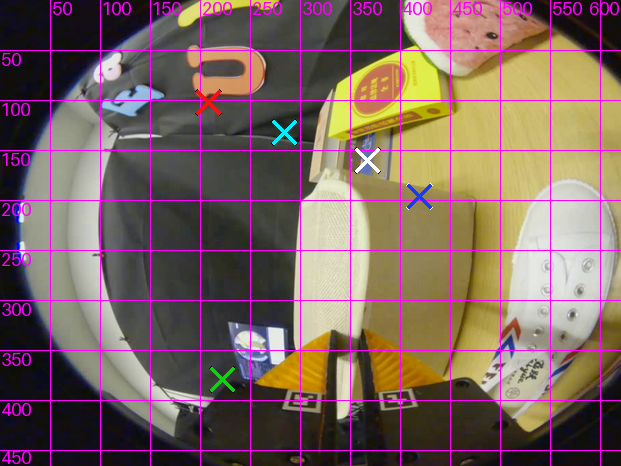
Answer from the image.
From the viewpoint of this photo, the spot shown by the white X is 0.410 metres away.
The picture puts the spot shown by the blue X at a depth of 0.172 metres.
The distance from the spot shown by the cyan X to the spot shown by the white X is 0.644 metres.
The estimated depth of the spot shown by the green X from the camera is 1.127 metres.
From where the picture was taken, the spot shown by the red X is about 0.675 metres away.
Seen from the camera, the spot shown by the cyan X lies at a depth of 0.895 metres.
